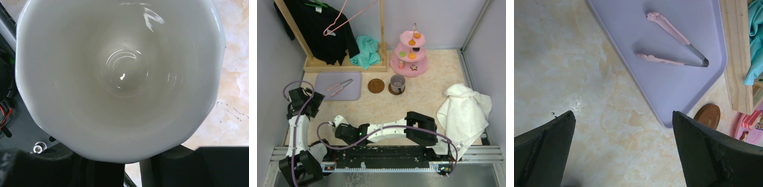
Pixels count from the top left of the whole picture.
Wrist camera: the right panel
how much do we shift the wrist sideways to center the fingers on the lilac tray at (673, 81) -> 9.5 cm to the right.
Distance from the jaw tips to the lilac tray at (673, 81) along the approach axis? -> 14.3 cm.
